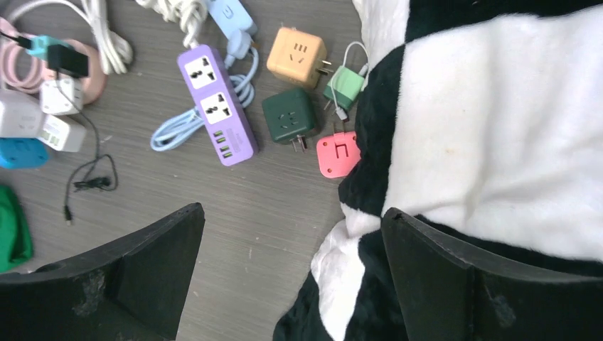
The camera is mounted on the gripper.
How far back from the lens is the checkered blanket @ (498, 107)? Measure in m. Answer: Somewhere near 0.199 m.
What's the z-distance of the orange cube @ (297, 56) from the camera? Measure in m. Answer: That's 0.377 m.
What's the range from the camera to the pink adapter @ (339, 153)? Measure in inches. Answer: Depth: 16.1 in.
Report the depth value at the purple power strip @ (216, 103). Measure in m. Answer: I'd estimate 0.406 m.
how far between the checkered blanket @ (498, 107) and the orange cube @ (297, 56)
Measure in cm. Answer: Around 24.3 cm.
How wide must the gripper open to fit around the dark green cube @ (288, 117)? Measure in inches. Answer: About 2.4 in.
